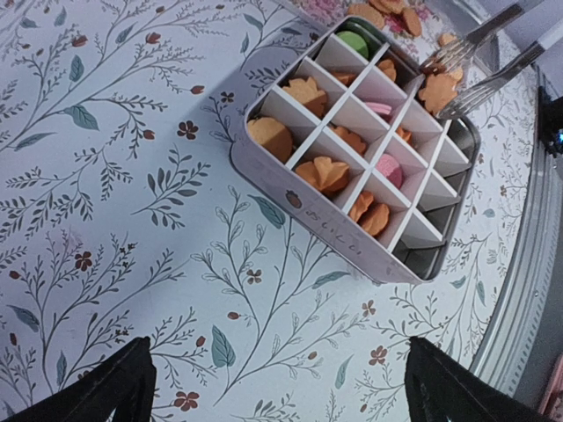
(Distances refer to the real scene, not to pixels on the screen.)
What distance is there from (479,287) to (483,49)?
0.427 meters

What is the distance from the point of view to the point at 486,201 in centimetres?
31.4

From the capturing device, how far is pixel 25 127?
18.3cm

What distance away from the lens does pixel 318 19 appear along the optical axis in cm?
28.7

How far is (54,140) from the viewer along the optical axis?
19.0 centimetres

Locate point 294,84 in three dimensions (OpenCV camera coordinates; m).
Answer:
(0.012, -0.094, 0.217)

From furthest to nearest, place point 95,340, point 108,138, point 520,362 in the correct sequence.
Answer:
1. point 520,362
2. point 108,138
3. point 95,340

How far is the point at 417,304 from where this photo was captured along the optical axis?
0.833ft

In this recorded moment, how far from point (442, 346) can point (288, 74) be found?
293 millimetres

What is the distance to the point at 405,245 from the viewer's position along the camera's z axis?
25.1cm

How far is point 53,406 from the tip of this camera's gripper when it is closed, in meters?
0.072

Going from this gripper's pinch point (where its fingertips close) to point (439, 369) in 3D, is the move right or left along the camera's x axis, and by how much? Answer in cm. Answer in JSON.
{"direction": "right", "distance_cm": 4.6}

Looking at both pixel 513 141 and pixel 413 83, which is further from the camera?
pixel 513 141

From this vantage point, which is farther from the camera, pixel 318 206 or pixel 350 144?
pixel 350 144

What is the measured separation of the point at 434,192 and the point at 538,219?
1.003 feet

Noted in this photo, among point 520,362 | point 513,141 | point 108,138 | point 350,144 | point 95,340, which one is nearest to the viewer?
point 95,340

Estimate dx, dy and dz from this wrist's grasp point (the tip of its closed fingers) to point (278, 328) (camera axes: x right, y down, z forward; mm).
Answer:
(-1, 40, 120)

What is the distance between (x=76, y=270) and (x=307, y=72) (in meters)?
0.229

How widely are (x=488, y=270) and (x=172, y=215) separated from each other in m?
0.347

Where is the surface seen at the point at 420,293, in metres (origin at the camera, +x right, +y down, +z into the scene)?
(0.136, 0.083, 0.258)

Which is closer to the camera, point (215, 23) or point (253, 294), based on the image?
point (253, 294)

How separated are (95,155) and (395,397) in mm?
334

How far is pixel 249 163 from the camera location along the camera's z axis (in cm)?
20.7

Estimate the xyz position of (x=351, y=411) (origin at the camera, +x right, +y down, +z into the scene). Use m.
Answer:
(0.063, 0.178, 0.215)

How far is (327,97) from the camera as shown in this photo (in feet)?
0.752

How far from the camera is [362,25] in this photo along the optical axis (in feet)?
0.797

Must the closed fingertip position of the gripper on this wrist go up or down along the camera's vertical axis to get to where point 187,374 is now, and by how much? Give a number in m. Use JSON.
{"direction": "down", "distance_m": 0.069}
